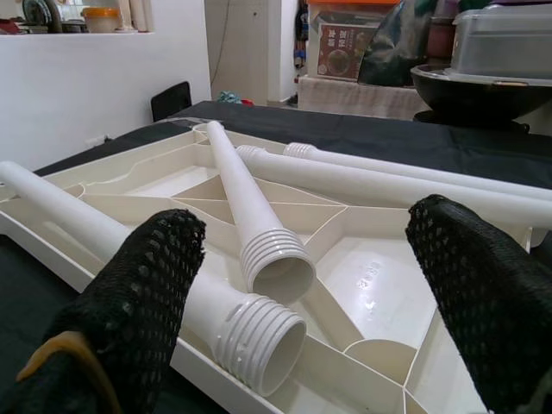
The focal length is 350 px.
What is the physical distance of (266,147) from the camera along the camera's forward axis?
0.494 metres

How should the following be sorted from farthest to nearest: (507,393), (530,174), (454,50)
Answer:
(454,50) → (530,174) → (507,393)

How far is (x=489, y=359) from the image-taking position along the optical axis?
0.220 ft

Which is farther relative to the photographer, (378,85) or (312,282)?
(378,85)

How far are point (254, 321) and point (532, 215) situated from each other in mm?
246

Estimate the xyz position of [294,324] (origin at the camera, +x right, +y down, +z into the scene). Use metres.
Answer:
(0.009, 0.058, 0.170)

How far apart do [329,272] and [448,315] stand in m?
0.194

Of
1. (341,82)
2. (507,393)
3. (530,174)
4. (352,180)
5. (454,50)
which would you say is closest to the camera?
(507,393)

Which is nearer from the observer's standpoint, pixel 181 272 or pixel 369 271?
pixel 181 272

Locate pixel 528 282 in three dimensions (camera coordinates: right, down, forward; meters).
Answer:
(0.045, 0.014, 0.062)

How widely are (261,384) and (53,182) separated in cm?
33.7

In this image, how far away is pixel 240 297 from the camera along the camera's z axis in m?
0.188

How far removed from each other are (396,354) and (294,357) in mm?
56

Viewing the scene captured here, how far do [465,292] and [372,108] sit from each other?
1.154 m

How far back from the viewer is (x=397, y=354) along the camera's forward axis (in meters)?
0.186

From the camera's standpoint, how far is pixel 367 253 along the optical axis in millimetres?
301

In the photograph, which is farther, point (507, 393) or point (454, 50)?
point (454, 50)

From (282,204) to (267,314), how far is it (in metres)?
0.167

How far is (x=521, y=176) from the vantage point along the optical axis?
0.493 metres

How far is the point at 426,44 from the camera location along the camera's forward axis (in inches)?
42.48

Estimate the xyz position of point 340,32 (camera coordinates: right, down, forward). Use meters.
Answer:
(0.206, -0.559, 1.115)

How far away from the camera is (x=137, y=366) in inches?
2.48

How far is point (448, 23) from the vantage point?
102.2 cm
